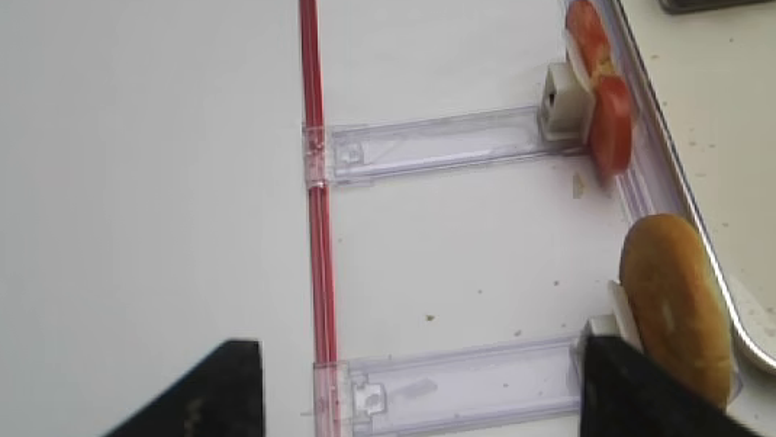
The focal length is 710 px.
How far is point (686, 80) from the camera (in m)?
0.407
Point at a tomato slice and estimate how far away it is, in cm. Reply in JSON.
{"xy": [611, 125], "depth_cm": 33.5}
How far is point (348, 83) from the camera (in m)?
0.423
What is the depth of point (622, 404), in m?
0.099
